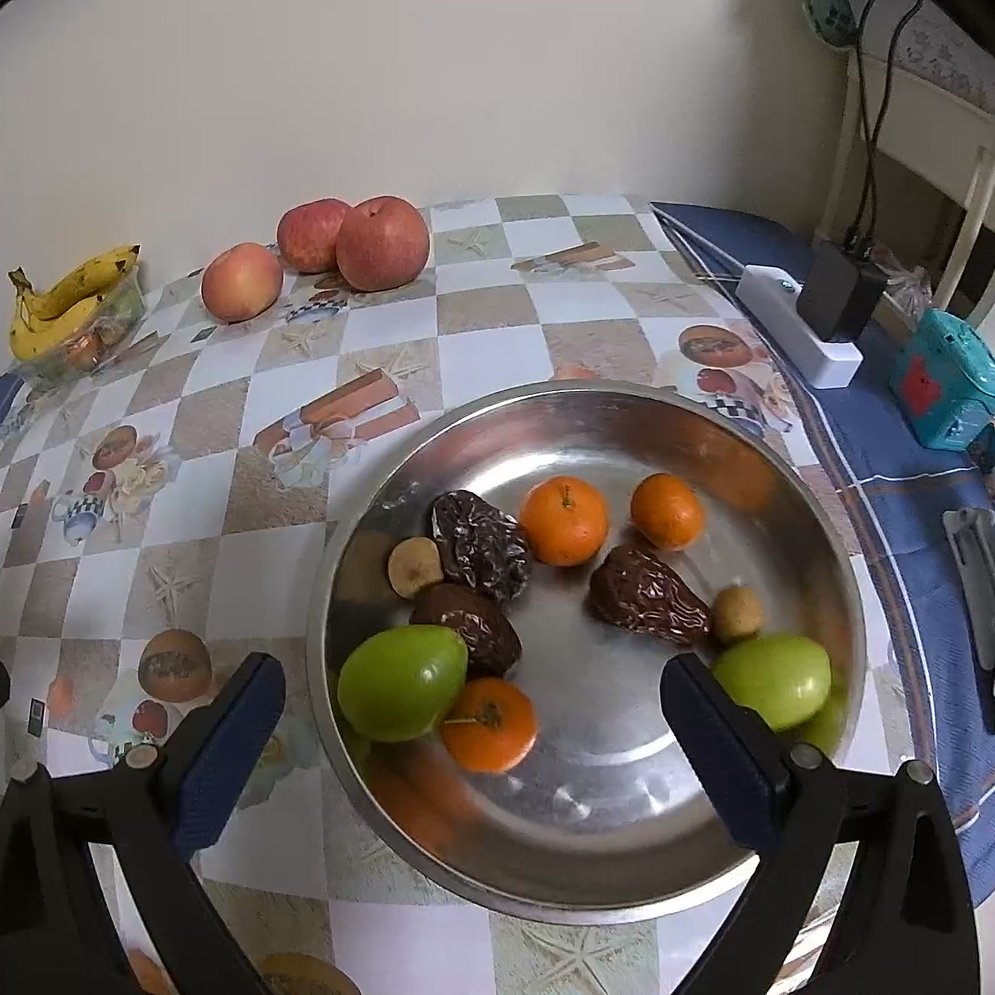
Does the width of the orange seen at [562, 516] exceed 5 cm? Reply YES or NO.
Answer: NO
